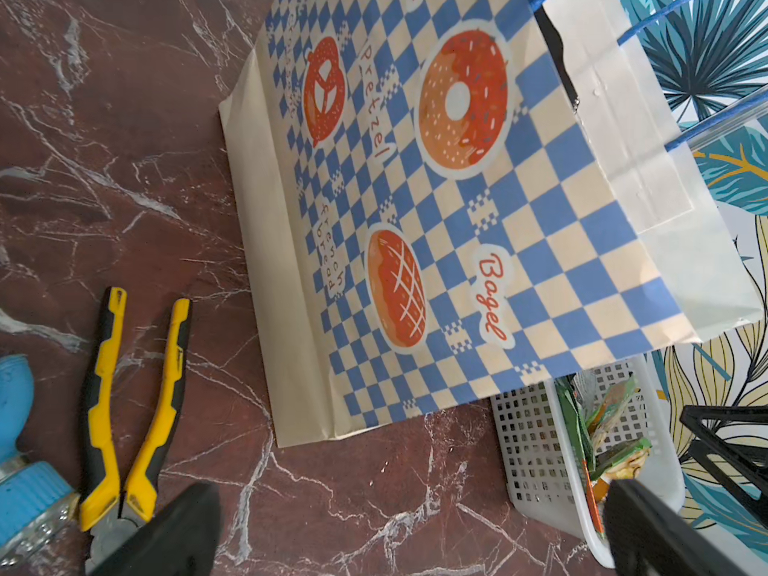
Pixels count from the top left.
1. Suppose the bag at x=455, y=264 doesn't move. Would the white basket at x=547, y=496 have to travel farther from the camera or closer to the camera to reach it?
Closer
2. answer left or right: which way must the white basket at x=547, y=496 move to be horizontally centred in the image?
Left
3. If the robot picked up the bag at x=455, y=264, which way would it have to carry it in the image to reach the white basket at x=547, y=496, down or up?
Down
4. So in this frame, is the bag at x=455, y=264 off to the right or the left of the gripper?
Right
